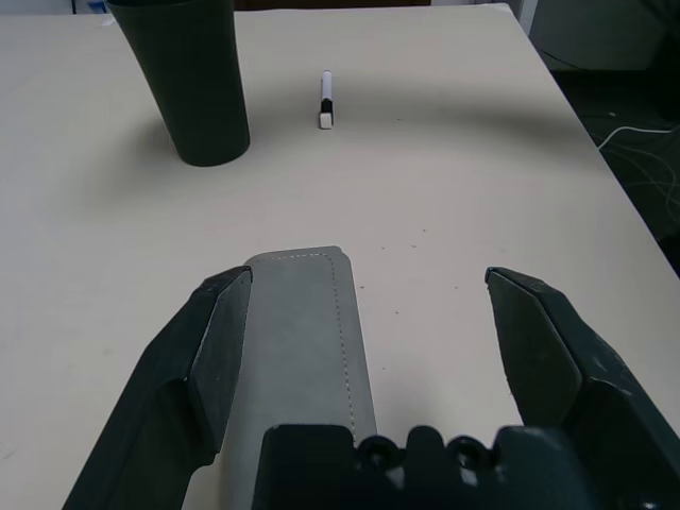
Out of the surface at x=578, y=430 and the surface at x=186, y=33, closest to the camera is the surface at x=578, y=430.
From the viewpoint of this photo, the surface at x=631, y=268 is 9.1 inches away.
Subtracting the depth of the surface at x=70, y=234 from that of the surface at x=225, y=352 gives -7.1 inches.
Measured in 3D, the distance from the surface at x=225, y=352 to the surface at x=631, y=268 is 9.1 inches.
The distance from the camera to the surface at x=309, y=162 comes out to 12.9 inches.
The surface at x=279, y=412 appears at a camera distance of 6.3 inches.
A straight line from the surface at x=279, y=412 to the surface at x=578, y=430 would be 4.3 inches long.
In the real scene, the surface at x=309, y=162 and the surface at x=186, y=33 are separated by 4.7 inches, point to point.
